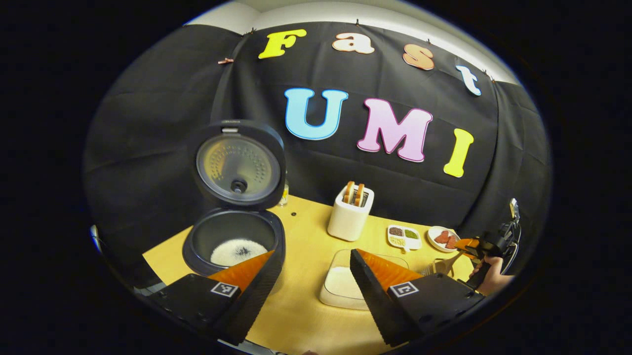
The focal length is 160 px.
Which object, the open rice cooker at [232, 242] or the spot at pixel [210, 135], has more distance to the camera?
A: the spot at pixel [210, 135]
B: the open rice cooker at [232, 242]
B
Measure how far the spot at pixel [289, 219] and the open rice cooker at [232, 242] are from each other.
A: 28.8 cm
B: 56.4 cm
A
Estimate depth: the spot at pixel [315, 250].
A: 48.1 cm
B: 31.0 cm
A
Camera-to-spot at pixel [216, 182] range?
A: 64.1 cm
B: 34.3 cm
B
